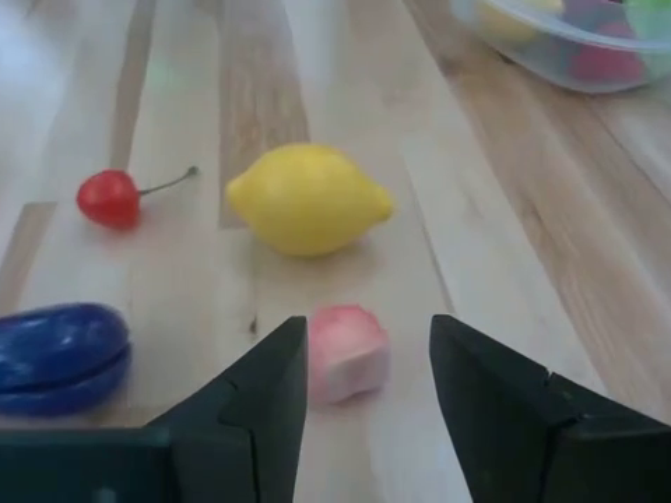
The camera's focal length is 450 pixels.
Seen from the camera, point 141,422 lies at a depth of 5.7 in.
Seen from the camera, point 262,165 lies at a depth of 6.7 in.
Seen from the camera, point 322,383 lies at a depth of 5.5 in.
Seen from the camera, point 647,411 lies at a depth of 6.1 in.
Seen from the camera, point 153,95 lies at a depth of 10.0 in.
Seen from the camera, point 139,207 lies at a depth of 7.9 in.
